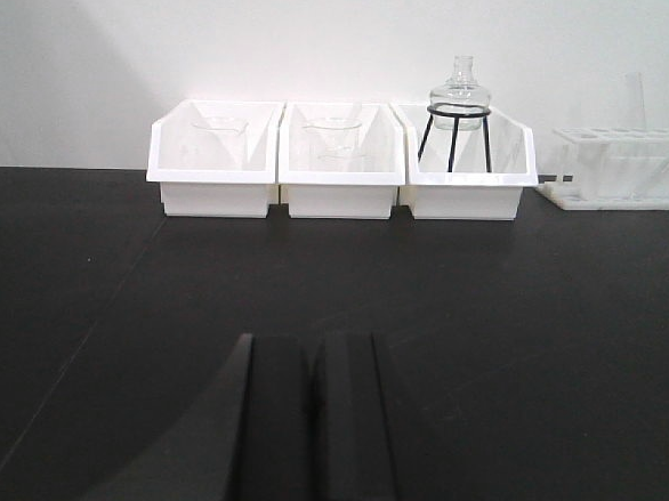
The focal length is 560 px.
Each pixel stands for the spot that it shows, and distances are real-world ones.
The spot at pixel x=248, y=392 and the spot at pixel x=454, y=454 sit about 0.292 metres from each other.
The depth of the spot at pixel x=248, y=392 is 0.093 metres.
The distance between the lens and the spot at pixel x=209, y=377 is 0.410 metres.
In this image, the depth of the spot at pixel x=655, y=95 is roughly 0.869 metres.
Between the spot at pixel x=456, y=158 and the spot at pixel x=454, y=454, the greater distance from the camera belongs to the spot at pixel x=456, y=158.
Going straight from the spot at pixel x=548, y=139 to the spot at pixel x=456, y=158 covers 0.215 metres.
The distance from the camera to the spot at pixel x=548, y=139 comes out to 0.894 metres.
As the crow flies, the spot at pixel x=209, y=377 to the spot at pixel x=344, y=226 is 0.317 metres.
